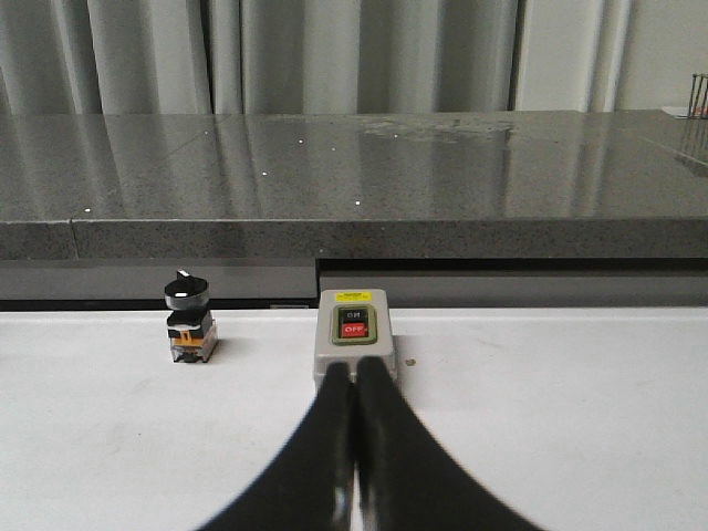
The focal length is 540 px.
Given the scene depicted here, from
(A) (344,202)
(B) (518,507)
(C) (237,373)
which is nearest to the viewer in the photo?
(B) (518,507)

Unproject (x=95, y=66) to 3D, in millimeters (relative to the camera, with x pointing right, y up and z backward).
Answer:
(-493, 360, -1064)

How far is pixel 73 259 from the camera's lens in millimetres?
518

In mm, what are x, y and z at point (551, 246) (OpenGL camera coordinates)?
(187, 6, -508)

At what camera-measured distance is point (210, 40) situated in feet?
3.365

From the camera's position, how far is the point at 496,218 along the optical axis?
1.661ft

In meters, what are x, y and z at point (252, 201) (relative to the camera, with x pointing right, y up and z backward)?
(-0.100, 0.052, -0.559)

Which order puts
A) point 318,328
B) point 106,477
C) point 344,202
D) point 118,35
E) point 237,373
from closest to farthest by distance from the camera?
point 106,477 < point 318,328 < point 237,373 < point 344,202 < point 118,35

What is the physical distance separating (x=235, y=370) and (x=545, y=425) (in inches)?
9.55

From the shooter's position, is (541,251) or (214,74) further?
(214,74)

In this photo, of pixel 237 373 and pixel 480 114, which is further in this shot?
pixel 480 114

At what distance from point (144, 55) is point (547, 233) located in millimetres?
879

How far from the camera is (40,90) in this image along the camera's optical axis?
109.5 cm

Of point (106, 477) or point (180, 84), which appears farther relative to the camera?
point (180, 84)

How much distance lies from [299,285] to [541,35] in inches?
30.30

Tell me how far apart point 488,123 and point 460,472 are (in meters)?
0.951

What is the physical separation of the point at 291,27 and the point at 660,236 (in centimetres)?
79.9

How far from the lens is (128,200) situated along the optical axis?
558 mm

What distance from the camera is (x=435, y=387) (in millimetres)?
427

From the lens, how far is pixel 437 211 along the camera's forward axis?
0.525m

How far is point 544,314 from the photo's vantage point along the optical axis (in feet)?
1.742

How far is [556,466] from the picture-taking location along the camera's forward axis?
1.152 ft

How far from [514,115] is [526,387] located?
2.387ft
